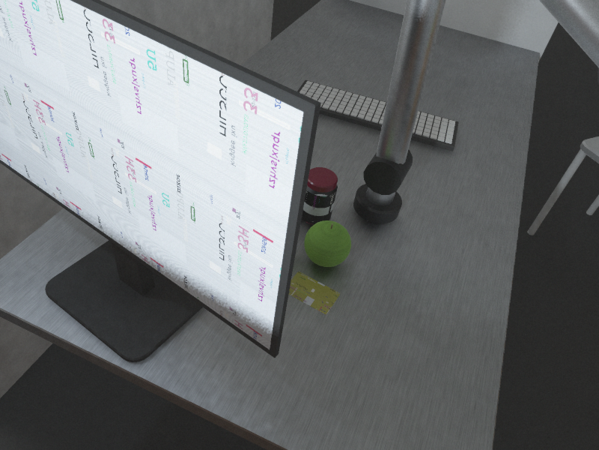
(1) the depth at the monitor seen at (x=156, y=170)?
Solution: The depth is 52.3 centimeters.
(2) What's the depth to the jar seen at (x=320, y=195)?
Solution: About 88.7 centimeters from the camera.
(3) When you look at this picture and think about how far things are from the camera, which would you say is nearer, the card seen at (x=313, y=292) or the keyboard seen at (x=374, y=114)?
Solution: The card is nearer.
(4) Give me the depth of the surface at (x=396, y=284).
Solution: The camera is 86.3 centimeters from the surface at (x=396, y=284).
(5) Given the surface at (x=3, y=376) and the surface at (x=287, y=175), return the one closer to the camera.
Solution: The surface at (x=287, y=175) is nearer.
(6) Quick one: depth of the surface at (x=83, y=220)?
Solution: The camera is 71.7 centimeters from the surface at (x=83, y=220).
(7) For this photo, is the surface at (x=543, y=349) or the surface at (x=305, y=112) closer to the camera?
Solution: I'd say the surface at (x=305, y=112).
